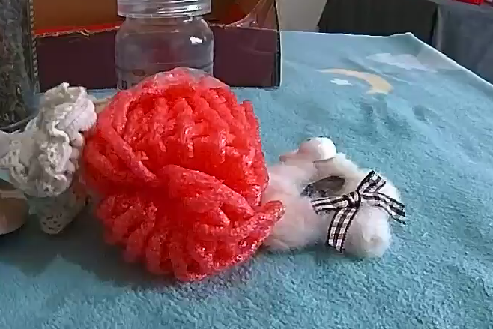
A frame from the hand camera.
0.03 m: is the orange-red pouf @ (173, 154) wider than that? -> Yes.
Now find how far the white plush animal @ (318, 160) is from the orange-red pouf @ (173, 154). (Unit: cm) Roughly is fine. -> Looks like 8 cm.
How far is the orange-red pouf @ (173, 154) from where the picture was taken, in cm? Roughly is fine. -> About 12 cm.
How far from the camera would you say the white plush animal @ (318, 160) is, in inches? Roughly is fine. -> Depth: 7 in.
